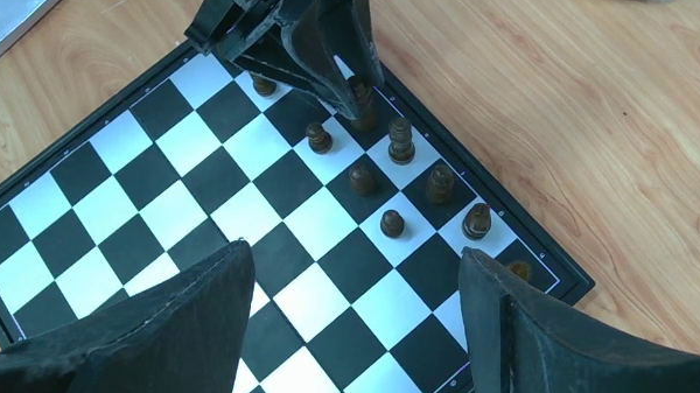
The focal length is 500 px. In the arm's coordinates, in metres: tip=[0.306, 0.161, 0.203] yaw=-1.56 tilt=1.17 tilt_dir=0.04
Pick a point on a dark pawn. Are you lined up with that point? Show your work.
Dark pawn: pixel (401, 134)
Spot straight below the gripper: (383, 302)
Error right in the picture ≈ 0.014 m
Error up in the picture ≈ 0.094 m
Picture right, in the arm's axes = (cos(yaw), sin(yaw)) = (cos(-1.56), sin(-1.56)) = (0.011, -1.000)
Picture up, in the arm's axes = (-sin(yaw), cos(yaw)) = (1.000, 0.011)
Move = error right × picture right + error up × picture up = 0.014 × (0.011, -1.000) + 0.094 × (1.000, 0.011) = (0.094, -0.013) m
Goal = tip + move = (0.306, 0.161) + (0.094, -0.013) = (0.400, 0.148) m
Length of the move = √(0.094² + (-0.013)²) = 0.095 m
Lined up (within 0.02 m)? 0.095 ≥ 0.02, so no
